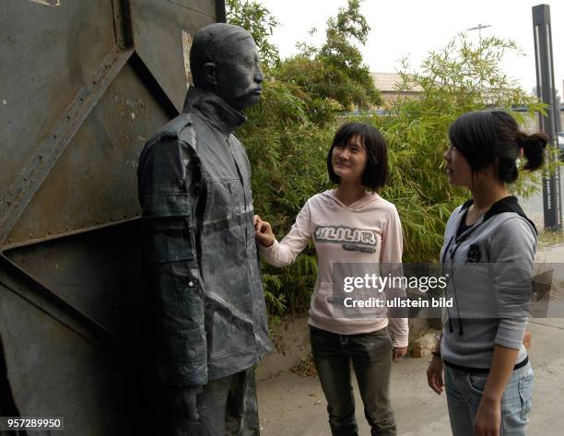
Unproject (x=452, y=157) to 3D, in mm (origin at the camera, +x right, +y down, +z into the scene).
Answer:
(578, -207, 1898)

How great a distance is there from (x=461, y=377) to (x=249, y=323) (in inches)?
29.0

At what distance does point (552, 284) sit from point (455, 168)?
5.01 metres

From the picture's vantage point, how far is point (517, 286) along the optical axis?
5.47 feet

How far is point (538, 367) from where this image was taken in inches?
167

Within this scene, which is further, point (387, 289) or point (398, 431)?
point (398, 431)

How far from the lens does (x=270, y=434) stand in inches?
133

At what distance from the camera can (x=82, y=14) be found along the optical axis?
80.7 inches

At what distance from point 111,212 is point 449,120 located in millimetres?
3340

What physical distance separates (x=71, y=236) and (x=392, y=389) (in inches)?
109

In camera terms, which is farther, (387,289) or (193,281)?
(387,289)

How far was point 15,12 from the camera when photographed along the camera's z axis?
1.77 m

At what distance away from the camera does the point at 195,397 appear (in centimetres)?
178

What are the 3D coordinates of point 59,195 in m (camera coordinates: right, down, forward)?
(-0.77, -0.08, 1.92)

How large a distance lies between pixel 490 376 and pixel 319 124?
12.8 feet

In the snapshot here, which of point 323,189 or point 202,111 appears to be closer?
point 202,111

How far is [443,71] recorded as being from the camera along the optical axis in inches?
197

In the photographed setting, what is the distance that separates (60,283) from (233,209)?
0.65 meters

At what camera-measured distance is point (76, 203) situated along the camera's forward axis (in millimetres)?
1990

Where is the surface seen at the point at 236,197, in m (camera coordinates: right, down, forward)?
(-0.16, -0.07, 1.97)

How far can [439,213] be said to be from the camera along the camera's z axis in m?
4.45

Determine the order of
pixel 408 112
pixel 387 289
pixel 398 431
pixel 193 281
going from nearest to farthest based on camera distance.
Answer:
pixel 193 281 < pixel 387 289 < pixel 398 431 < pixel 408 112

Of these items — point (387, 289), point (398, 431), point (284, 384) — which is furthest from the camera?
point (284, 384)
